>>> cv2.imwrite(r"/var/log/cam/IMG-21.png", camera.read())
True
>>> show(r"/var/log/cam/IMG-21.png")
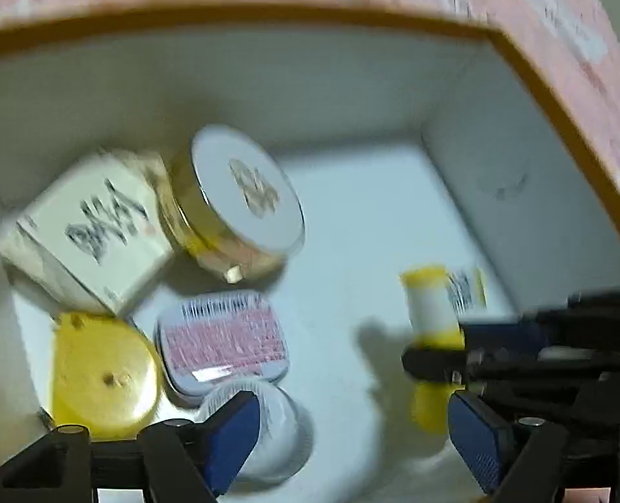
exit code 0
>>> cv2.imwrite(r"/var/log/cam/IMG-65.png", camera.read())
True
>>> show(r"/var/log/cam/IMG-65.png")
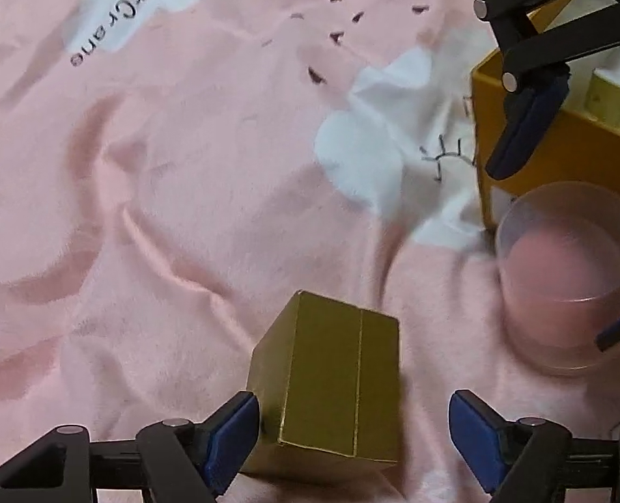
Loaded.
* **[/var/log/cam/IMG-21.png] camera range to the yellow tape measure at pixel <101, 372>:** 186 mm
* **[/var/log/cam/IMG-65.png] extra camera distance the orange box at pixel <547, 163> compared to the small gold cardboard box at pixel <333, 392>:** 25 mm
